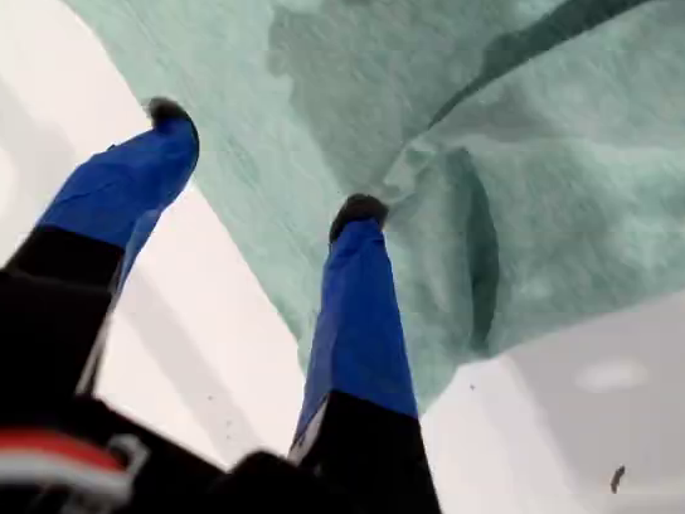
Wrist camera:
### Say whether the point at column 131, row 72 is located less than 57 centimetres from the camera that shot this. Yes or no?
Yes.

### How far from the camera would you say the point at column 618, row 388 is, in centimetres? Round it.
23

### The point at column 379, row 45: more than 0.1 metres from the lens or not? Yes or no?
Yes.

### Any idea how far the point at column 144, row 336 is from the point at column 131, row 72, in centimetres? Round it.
16

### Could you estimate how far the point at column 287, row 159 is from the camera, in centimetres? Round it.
26

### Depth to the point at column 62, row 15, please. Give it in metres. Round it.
0.31

